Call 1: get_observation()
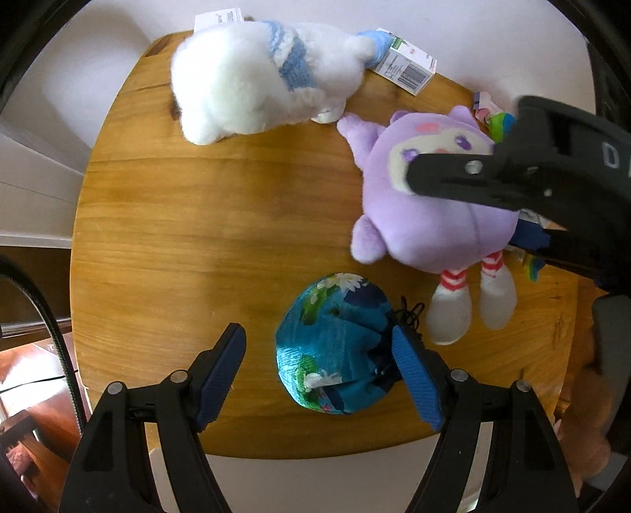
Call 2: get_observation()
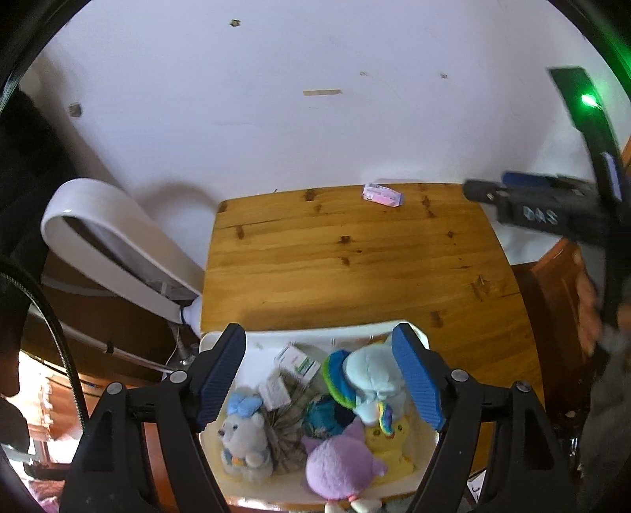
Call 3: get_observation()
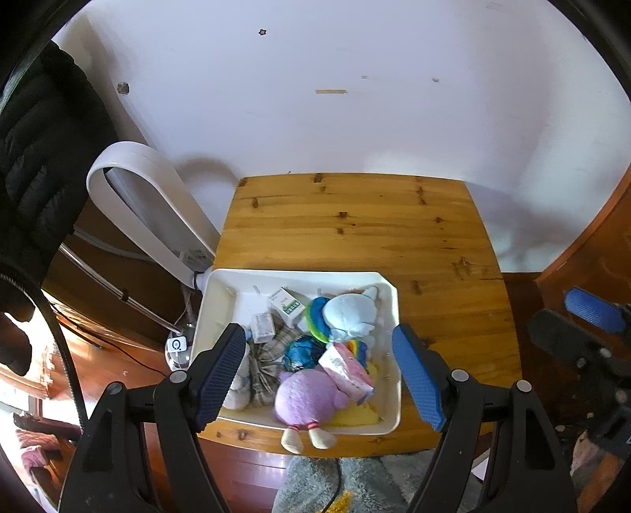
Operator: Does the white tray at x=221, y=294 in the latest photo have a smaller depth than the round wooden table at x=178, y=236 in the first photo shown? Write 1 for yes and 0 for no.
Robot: 0
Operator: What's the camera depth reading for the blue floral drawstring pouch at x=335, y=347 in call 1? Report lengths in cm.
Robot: 9.8
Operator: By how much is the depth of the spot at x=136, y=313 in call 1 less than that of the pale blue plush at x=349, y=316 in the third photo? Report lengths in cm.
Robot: 24.5
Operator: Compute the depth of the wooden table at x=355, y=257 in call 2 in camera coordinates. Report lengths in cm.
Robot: 42.8
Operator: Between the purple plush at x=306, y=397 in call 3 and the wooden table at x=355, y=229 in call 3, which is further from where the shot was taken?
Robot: wooden table
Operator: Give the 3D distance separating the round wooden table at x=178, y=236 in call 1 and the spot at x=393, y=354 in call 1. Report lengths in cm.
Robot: 12.8
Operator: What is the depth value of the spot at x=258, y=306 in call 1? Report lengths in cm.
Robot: 12.3
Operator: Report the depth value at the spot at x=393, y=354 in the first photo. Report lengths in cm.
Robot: 10.8
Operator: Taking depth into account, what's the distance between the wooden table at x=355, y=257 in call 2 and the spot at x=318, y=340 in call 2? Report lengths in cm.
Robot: 16.7
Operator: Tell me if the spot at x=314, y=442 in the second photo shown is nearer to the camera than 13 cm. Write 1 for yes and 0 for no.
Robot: 0
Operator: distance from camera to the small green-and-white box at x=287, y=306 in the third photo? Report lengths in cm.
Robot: 39.4
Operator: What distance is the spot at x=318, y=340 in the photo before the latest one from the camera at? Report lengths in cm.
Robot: 33.5
